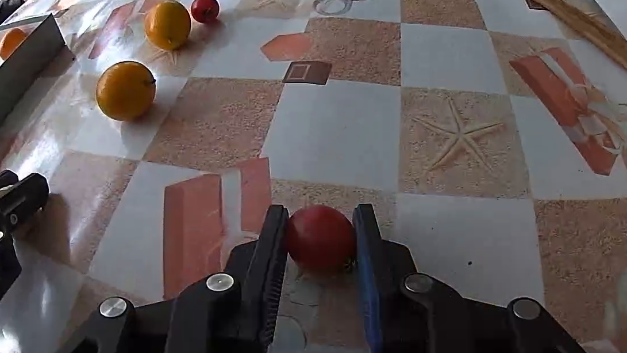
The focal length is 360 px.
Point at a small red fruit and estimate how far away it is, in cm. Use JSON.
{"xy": [321, 237], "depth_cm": 10.5}
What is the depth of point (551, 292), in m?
0.105
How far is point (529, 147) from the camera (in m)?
0.153
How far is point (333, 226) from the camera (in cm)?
10.8
